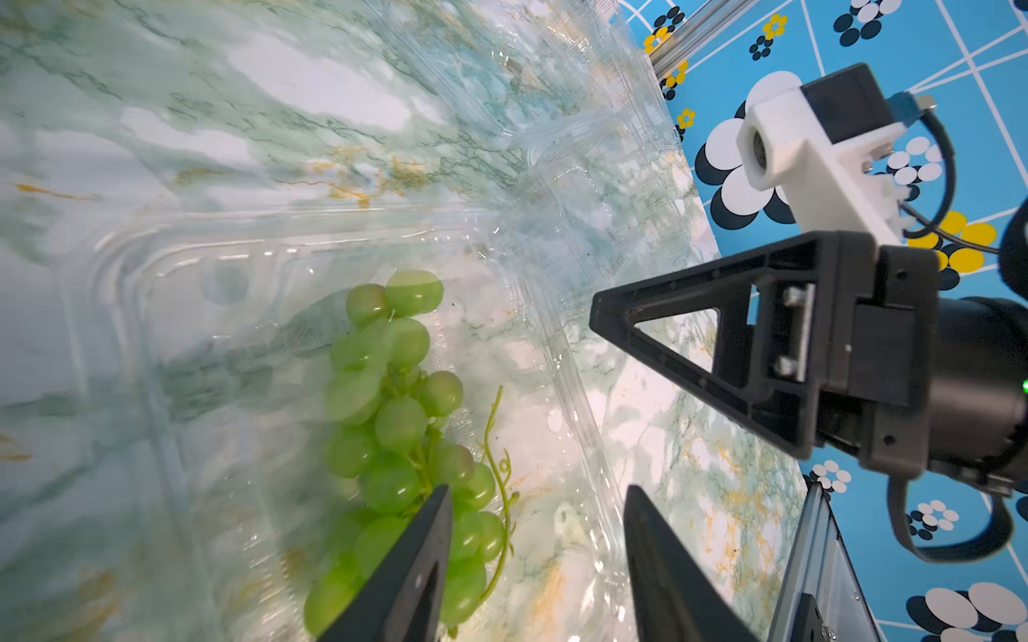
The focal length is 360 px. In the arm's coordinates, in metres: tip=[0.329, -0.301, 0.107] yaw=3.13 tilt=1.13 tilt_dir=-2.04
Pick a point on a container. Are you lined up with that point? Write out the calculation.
Container: at (205, 302)
Going straight down, the gripper lands at: (386, 503)
Error right in the image ≈ -0.082 m
Error up in the image ≈ 0.063 m
Image right, in the arm's axes = (cos(yaw), sin(yaw)) = (cos(3.13), sin(3.13)) = (-1.000, 0.012)
Image up, in the arm's axes = (-sin(yaw), cos(yaw)) = (-0.012, -1.000)
Move = error right · image right + error up · image up = -0.082 · (-1.000, 0.012) + 0.063 · (-0.012, -1.000) = (0.081, -0.064) m
Goal = tip + move = (0.329, -0.301) + (0.081, -0.064) = (0.410, -0.365) m
Distance to move = √(0.081² + (-0.064)²) = 0.103 m
Lined up (within 0.02 m)? 0.103 ≥ 0.02, so no
